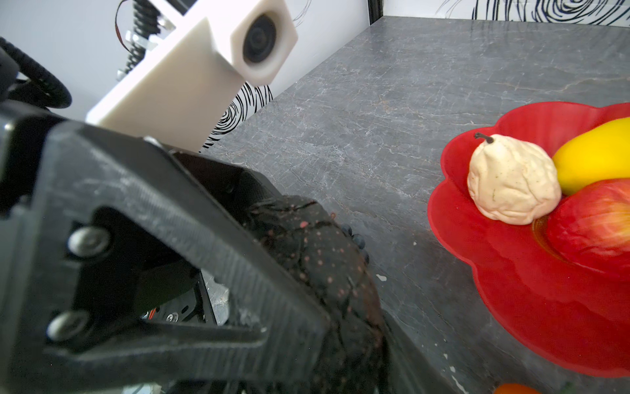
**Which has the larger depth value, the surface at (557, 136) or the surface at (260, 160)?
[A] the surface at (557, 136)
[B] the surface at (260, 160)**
[B]

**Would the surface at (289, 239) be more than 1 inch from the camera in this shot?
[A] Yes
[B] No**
[A]

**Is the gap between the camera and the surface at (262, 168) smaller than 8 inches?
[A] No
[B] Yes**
[A]

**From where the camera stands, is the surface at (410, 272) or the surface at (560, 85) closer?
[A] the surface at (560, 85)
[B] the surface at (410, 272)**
[B]

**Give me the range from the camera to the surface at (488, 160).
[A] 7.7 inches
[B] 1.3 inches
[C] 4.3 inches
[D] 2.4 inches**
[A]

